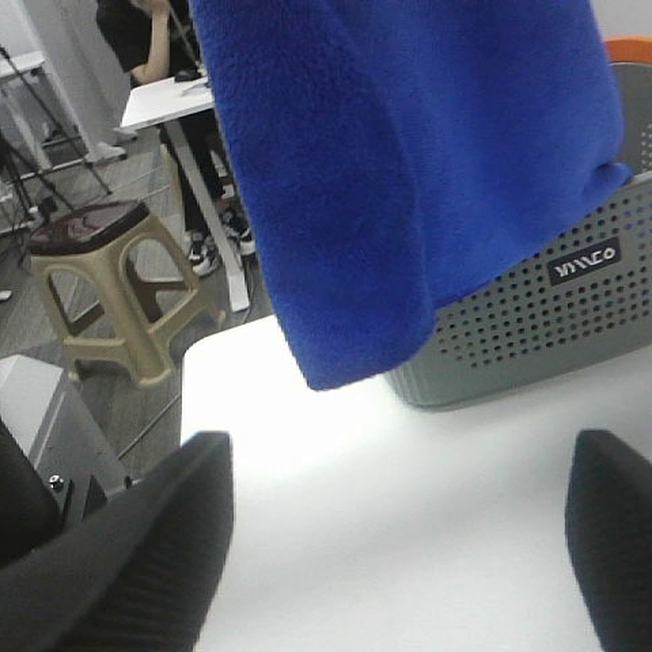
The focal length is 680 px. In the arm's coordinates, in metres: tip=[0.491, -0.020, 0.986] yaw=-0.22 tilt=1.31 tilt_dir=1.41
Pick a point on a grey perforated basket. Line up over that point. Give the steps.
Grey perforated basket: at (617, 272)
Where the gripper would land: below the picture
Gap right in the picture ~ 0.124 m
Gap up in the picture ~ 0.335 m
Picture right, in the arm's axes = (cos(yaw), sin(yaw)) = (cos(-0.22), sin(-0.22)) = (0.976, -0.218)
Picture up, in the arm's axes = (-sin(yaw), cos(yaw)) = (0.218, 0.976)
Move = gap right * picture right + gap up * picture up = 0.124 * (0.976, -0.218) + 0.335 * (0.218, 0.976) = (0.194, 0.300) m
Target = tip + move = (0.491, -0.020) + (0.194, 0.300) = (0.685, 0.280) m
Length of the move = sqrt(0.194**2 + 0.300**2) = 0.357 m
Already lined up (within 0.02 m)? 0.357 >= 0.02, so no
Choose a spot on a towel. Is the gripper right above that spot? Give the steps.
Towel: at (400, 177)
Where the gripper would land: below the picture
Gap right in the picture ~ 0.002 m
Gap up in the picture ~ 0.115 m
Picture right, in the arm's axes = (cos(yaw), sin(yaw)) = (cos(-0.22), sin(-0.22)) = (0.976, -0.218)
Picture up, in the arm's axes = (-sin(yaw), cos(yaw)) = (0.218, 0.976)
Move = gap right * picture right + gap up * picture up = 0.002 * (0.976, -0.218) + 0.115 * (0.218, 0.976) = (0.027, 0.112) m
Target = tip + move = (0.491, -0.020) + (0.027, 0.112) = (0.518, 0.092) m
Length of the move = sqrt(0.027**2 + 0.112**2) = 0.115 m
Lined up (within 0.02 m)? 0.115 >= 0.02, so no
